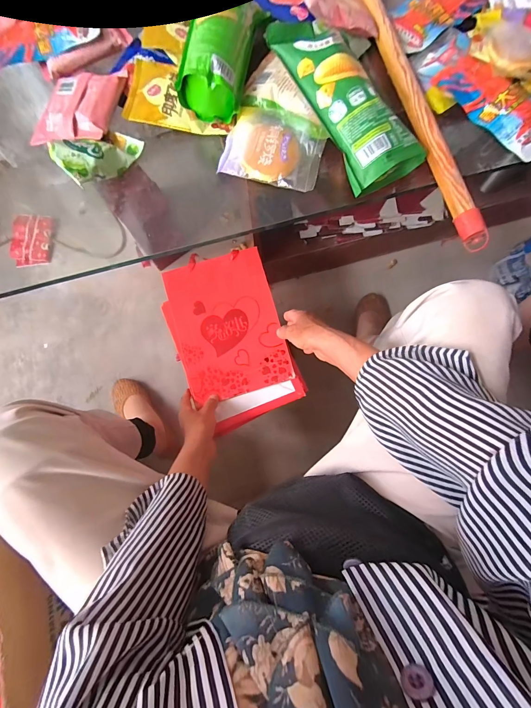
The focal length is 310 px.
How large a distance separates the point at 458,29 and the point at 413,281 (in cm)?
61.1

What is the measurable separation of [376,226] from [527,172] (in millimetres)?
380

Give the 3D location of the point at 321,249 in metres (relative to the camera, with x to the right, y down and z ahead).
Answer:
(0.142, -0.267, 0.790)

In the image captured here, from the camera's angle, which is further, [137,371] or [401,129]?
[137,371]

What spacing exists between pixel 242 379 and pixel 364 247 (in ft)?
1.666

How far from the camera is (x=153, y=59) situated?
1.454ft

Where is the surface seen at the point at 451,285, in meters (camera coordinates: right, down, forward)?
(0.222, -0.081, 0.370)

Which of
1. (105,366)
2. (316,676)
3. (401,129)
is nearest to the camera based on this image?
(316,676)

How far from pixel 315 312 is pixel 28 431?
0.670m

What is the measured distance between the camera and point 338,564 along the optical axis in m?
0.264

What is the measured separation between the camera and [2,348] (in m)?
0.850

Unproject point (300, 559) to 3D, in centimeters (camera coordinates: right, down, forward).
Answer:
(3.0, 17.6, 26.7)

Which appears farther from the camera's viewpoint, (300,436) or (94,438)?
(300,436)

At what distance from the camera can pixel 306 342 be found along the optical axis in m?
0.430

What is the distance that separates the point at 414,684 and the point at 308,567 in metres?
0.099

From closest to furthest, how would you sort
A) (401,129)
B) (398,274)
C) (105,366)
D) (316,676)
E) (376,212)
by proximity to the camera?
(316,676) → (401,129) → (376,212) → (105,366) → (398,274)

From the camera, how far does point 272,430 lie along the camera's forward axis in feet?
2.664

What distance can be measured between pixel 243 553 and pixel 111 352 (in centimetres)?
71.4

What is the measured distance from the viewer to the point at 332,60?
356 millimetres

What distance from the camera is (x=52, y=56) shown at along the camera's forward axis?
435 mm

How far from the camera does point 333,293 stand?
829mm

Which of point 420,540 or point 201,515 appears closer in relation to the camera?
point 420,540

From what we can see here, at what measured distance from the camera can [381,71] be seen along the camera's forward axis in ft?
1.498
